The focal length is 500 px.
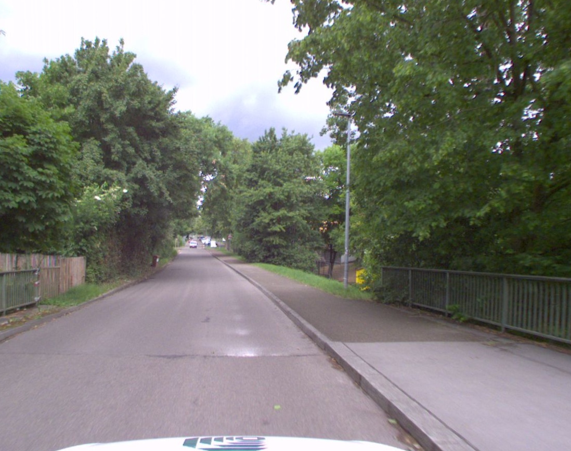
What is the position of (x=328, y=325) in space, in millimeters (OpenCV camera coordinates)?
(735, 1854, 9525)

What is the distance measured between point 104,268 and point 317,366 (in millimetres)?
14951

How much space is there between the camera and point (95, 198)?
18651 mm

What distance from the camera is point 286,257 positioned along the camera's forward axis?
145 feet

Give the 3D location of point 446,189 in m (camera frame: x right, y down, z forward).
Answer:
(2.63, -0.58, 9.02)

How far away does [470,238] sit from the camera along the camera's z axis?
12306 mm

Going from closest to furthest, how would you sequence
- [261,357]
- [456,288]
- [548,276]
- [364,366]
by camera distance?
[364,366] < [261,357] < [548,276] < [456,288]

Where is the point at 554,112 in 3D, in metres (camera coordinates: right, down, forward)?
(4.00, -1.68, 8.41)

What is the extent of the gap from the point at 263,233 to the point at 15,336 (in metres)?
36.9

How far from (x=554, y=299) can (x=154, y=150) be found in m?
18.9

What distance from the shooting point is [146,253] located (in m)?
32.3

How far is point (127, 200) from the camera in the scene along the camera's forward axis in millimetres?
20732

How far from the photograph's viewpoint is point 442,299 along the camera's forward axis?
11417 millimetres

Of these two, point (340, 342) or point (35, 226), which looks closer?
point (340, 342)

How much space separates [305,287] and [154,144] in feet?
33.7

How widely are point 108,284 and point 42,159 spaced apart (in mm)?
9498

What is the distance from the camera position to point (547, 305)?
802 centimetres

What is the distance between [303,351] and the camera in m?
7.77

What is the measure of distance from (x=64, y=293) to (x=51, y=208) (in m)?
3.76

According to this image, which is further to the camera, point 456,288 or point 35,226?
point 35,226

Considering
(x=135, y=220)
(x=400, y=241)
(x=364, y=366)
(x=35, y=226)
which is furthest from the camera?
(x=135, y=220)

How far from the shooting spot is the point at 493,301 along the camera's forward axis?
9463 mm

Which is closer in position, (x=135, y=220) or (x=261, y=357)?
(x=261, y=357)
